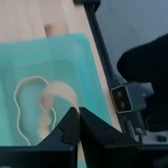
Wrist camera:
what is distance of the spot at (53, 74) to the camera
Report lengths in cm. Answer: about 25.1 cm
what is distance of the spot at (1, 87) to the camera
Report lengths in cm. Answer: about 22.5 cm
what is distance of the spot at (18, 107) to the camera
Report lengths in cm. Answer: about 22.4 cm
what is distance of the spot at (101, 95) to the camera
Report lengths in cm. Answer: about 25.2 cm
what is distance of the spot at (71, 64) to the camera
Report lengths in cm. Answer: about 25.9 cm
